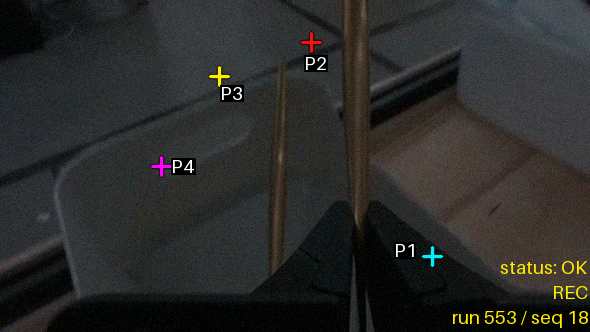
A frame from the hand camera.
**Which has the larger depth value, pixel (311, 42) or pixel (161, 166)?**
Pixel (311, 42)

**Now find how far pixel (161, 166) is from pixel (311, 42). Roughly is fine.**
Around 2053 millimetres

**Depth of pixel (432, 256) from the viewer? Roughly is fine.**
Around 70 millimetres

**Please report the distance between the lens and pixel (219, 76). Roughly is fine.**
Around 1954 millimetres

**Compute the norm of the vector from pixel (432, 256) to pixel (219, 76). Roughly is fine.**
Around 1985 millimetres

